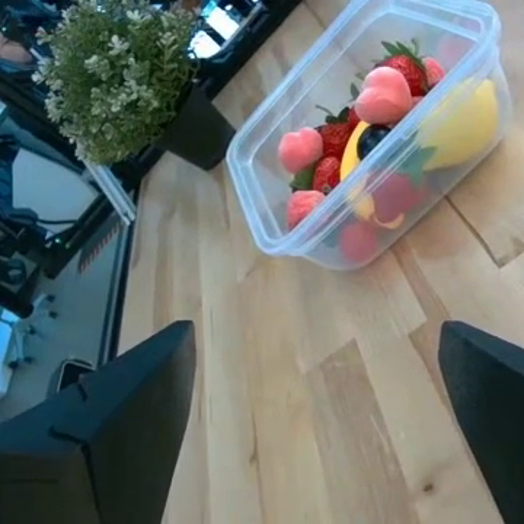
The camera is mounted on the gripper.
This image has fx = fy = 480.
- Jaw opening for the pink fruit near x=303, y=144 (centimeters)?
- approx. 3.4 centimeters
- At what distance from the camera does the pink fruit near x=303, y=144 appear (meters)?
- approx. 0.347 meters
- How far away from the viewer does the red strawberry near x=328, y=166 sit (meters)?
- approx. 0.335 meters
